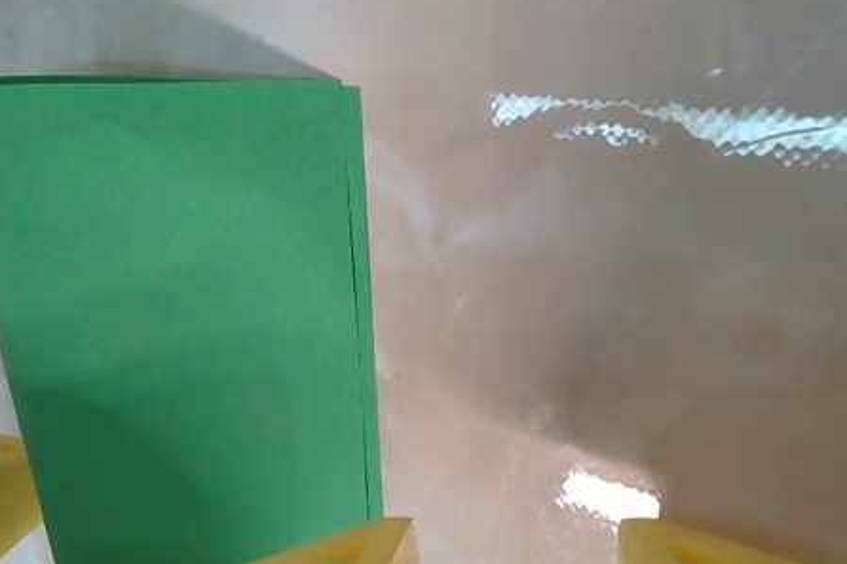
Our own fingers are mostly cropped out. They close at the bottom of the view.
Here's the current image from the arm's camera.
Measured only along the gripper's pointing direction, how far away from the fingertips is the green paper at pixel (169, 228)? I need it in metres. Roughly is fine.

0.04 meters

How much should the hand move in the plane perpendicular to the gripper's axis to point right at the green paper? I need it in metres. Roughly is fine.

0.05 meters left and 0.03 meters up

